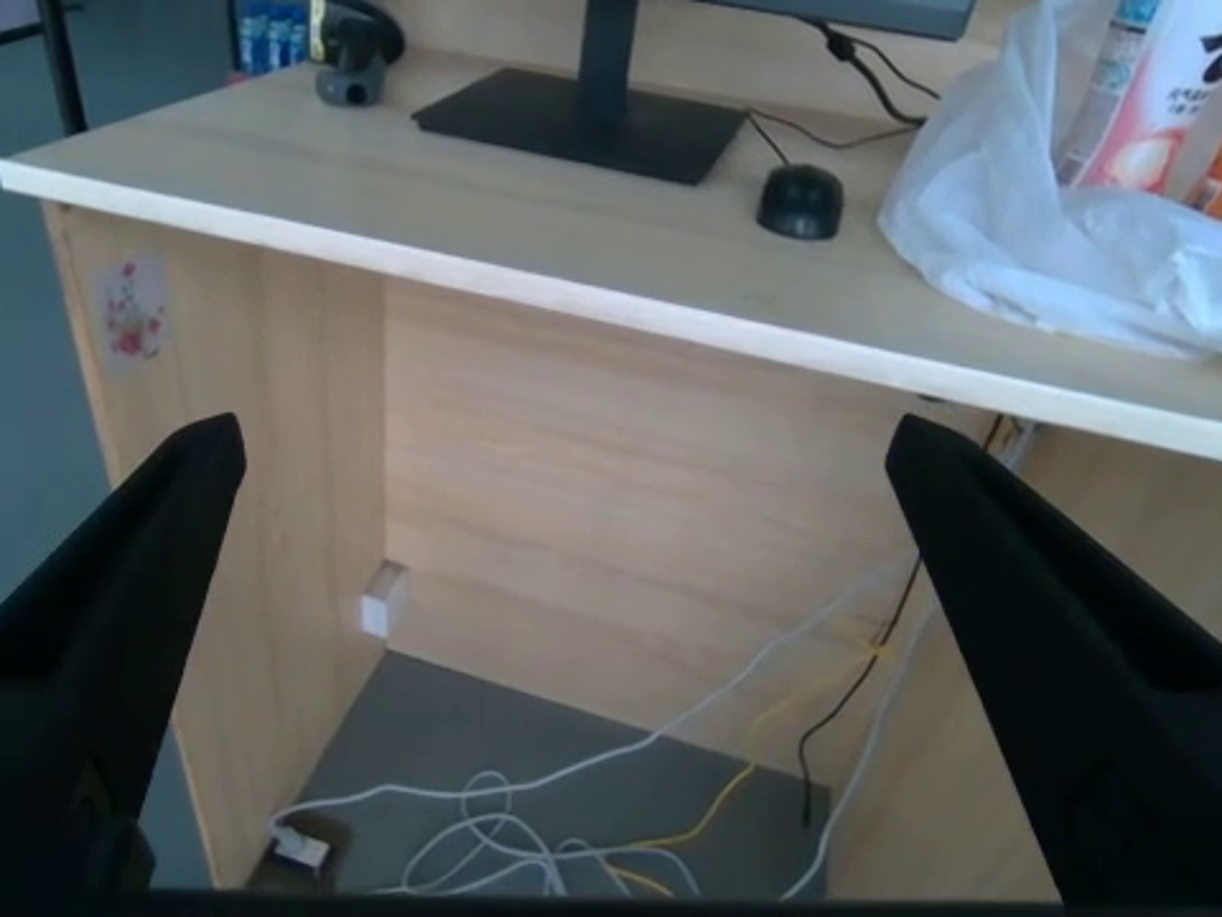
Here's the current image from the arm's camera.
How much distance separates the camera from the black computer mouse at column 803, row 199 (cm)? I'd say 53.3 cm.
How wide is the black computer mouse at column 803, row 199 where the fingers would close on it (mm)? 51 mm, roughly.
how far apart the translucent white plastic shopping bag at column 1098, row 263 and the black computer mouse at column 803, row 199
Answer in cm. approx 16.9 cm
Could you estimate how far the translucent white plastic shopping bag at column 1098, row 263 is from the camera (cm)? Close to 42.8 cm.
